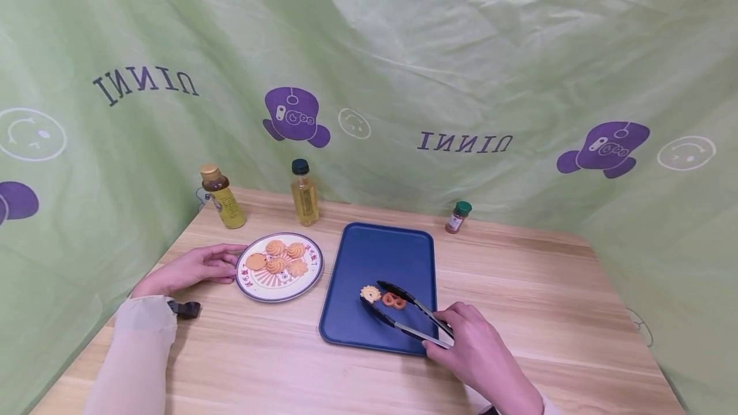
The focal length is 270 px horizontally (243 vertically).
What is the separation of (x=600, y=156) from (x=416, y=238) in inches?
16.50

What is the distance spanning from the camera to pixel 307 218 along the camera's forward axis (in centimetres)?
64.8

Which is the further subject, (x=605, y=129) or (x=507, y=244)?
(x=507, y=244)

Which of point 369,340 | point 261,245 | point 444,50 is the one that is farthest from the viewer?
point 261,245

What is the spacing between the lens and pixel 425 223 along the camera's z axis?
71.4 cm

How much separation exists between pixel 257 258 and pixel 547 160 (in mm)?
663

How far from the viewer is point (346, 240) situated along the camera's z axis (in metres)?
0.64

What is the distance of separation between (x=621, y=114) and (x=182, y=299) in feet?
2.94

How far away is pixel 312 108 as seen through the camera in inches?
20.12

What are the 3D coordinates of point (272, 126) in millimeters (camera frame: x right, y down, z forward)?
(-194, -179, 535)

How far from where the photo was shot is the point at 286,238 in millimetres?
623

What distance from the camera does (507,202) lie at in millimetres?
671

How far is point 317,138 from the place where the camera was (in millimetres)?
562

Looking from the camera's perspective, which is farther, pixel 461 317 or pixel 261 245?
pixel 261 245

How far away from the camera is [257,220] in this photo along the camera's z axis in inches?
26.24

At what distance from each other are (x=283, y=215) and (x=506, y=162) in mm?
543

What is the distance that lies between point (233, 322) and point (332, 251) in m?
0.24

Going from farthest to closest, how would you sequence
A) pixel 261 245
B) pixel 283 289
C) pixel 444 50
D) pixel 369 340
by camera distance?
pixel 261 245, pixel 283 289, pixel 369 340, pixel 444 50

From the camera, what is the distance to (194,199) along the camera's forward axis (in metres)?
0.72

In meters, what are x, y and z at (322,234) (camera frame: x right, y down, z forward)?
(-0.115, 0.071, 0.643)

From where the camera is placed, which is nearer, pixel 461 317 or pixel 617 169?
pixel 461 317

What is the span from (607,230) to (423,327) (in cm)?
52.0

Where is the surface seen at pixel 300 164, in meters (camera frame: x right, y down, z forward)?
(-0.138, -0.097, 0.537)
